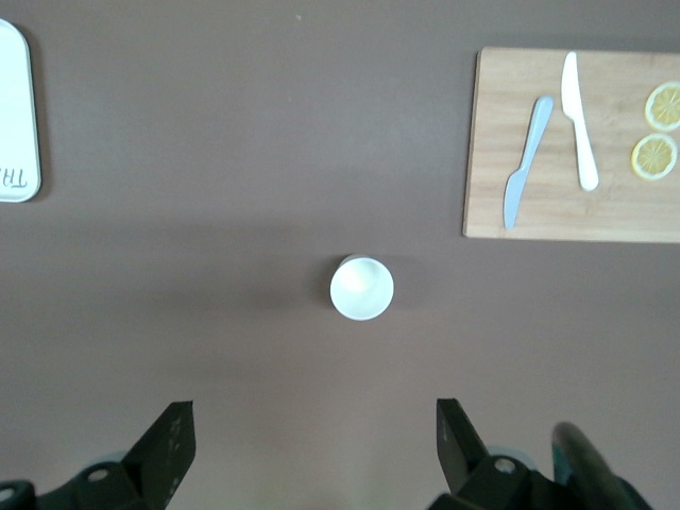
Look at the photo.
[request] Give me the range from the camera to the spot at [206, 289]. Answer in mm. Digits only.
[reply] 574
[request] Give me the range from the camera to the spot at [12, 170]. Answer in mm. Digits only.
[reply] 533
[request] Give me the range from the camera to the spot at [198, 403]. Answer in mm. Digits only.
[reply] 607
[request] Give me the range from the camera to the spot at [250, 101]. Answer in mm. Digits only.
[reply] 527
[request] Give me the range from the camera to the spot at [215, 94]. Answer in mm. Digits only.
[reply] 524
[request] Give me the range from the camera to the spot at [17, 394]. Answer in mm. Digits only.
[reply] 600
